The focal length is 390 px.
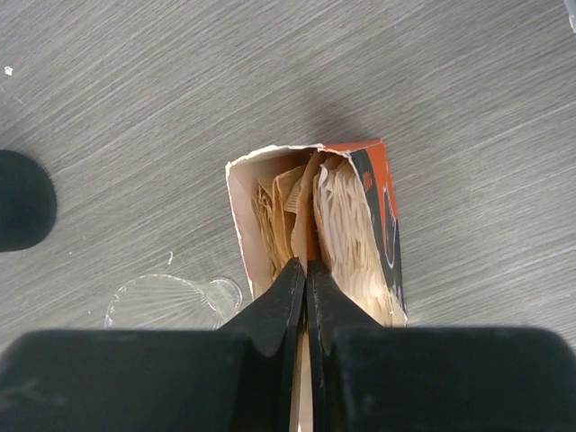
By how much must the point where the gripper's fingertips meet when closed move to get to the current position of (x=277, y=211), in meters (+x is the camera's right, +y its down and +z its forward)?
(-0.010, -0.022, 0.006)

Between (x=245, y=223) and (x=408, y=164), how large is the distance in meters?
0.148

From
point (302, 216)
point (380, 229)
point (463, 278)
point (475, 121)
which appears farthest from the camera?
point (463, 278)

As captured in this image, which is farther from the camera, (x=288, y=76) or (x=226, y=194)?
(x=226, y=194)

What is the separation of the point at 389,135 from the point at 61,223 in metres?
0.294

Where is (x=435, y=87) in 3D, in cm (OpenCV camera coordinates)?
(9.8, -8.5, 25.2)

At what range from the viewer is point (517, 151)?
0.803 ft

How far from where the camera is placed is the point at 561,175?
0.240 m

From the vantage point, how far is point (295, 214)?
15.0cm

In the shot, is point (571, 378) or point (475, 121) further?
point (475, 121)

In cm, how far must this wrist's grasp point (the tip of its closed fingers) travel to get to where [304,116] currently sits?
16.0

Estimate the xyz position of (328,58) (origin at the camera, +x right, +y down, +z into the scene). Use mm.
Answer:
(28, -109, 268)

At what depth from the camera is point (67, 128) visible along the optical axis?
33.8 cm

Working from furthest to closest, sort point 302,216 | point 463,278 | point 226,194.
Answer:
point 226,194 → point 463,278 → point 302,216

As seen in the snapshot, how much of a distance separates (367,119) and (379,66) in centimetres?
3.6

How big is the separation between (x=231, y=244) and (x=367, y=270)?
17.9cm

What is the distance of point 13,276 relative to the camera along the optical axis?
0.387 meters

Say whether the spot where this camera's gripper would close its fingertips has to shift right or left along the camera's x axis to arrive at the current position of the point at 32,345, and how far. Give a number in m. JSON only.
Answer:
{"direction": "left", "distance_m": 0.029}

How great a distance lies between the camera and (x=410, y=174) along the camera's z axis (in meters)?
0.266

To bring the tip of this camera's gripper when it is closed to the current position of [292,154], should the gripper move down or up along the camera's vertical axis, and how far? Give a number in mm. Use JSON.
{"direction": "up", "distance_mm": 47}

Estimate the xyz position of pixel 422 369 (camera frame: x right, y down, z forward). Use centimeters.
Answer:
(1.1, 1.3, 3.1)

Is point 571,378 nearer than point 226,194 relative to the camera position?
Yes

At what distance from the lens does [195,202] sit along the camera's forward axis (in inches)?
12.49

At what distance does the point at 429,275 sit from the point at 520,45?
0.161 metres

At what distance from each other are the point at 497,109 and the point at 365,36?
0.325ft

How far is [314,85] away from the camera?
27.4 cm

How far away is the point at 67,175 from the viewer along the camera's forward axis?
34.7cm
